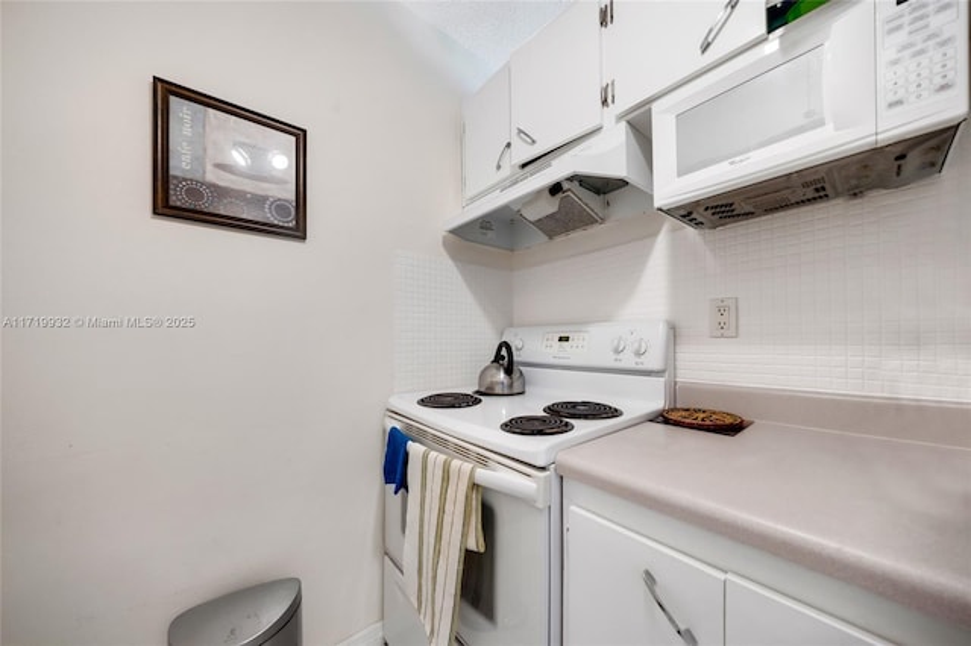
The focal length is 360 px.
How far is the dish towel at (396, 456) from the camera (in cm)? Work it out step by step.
Opposite edges: (398, 427), (393, 493)
Real size ≈ 21.2 cm
Size in the image = √((398 − 393)² + (493 − 427)²) = 66 px
Depth = focal length × real size ÷ size in the image = 360 × 21.2 ÷ 66 = 115.6 cm
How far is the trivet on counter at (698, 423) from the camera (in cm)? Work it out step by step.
Opposite edges: (662, 412), (747, 427)
Real size ≈ 24.4 cm
Size in the image = √((747 − 662)² + (427 − 412)²) = 86 px
Depth = focal length × real size ÷ size in the image = 360 × 24.4 ÷ 86 = 102.1 cm
